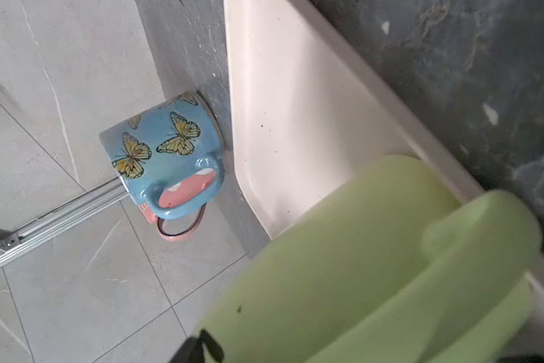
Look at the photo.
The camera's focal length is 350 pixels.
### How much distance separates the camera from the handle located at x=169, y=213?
Its depth is about 36.4 centimeters.

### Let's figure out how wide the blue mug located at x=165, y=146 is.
10.8 centimeters or so.

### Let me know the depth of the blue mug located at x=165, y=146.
Estimated at 37.2 centimeters.

